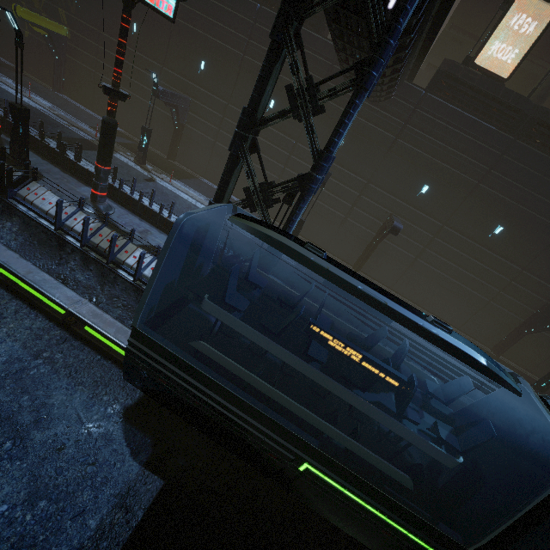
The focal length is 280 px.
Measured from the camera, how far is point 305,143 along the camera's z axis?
65.9 feet

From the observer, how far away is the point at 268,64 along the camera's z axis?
292 inches

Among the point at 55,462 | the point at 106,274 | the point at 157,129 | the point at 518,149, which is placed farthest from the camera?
the point at 157,129

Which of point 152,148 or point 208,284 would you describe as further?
point 152,148

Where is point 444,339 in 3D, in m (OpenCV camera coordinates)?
(3.13, 1.20, 5.07)

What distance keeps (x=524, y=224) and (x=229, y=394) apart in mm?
21589

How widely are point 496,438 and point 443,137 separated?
58.3ft

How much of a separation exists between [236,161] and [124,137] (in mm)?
19093

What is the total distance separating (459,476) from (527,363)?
832 inches

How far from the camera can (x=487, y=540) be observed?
5.04m

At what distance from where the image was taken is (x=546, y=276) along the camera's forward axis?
60.6 feet

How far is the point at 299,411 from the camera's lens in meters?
5.61

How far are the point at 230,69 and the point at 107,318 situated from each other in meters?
19.8

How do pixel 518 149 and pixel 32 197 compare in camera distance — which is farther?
pixel 518 149

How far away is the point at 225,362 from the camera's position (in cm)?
576

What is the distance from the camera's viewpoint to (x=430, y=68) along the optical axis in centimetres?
2552

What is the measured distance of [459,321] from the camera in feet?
69.8

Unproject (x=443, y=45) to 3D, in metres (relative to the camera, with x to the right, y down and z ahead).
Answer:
(14.48, -19.81, 23.70)

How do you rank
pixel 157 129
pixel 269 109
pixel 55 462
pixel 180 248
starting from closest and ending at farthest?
pixel 180 248 < pixel 55 462 < pixel 269 109 < pixel 157 129

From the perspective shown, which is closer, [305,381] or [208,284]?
[208,284]

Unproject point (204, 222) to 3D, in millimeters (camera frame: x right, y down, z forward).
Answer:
(-1532, -1156, 6016)

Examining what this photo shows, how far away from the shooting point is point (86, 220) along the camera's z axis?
9570mm

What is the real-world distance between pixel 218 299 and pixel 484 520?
21.8 ft
